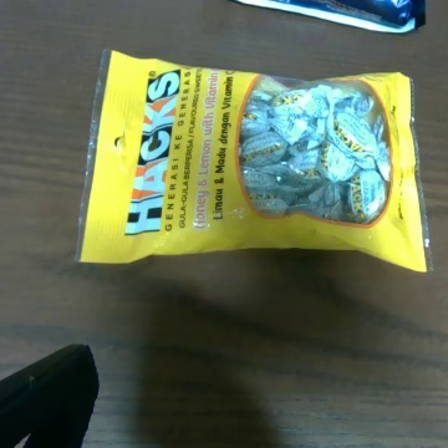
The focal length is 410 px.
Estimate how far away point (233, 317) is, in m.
0.195
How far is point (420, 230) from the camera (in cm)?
20.1
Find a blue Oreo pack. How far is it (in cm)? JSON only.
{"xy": [396, 20], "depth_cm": 26.0}
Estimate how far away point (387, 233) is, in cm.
19.1
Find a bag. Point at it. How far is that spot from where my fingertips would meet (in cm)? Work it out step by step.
Where the fingertips would meet: at (275, 367), depth: about 9.5 cm
Bag: at (244, 161), depth: about 18.6 cm
Ahead = object depth - fingertip depth = 18.6 - 9.5 = 9.1 cm
Right of the fingertips: about -1.5 cm
Down from the fingertips: about -6.3 cm
Total distance = sqrt(ahead^2 + right^2 + down^2) = sqrt(9.1^2 + (-1.5)^2 + (-6.3)^2) = 11.2 cm
